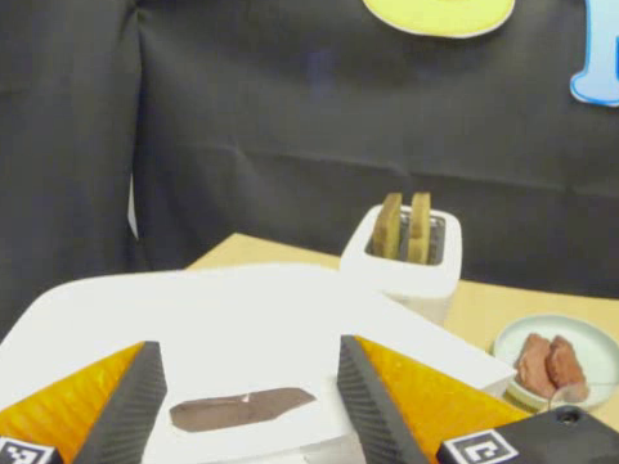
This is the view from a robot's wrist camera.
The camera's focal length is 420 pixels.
Work out how far point (267, 142) is from the camera's viewpoint. [m] Number only. -> 0.838
Relative to point (555, 79), how far back does point (324, 106) sit? [m] Number only. -> 0.169
I'm trying to figure out if point (272, 17) or the meat plate seen at (557, 359) is closer to the camera. Which? -> meat plate seen at (557, 359)
Point (516, 305) is how far from the camera? [m] Number only. -> 0.657
how far is it point (272, 17) to the meat plate seen at (557, 359)
[m] Number only. -> 0.854
does point (368, 112) sit closer to the lens than point (249, 216) does
True or false? -> True.
How far are point (368, 112) and point (249, 216) from each other? [m] Number only. -> 0.375
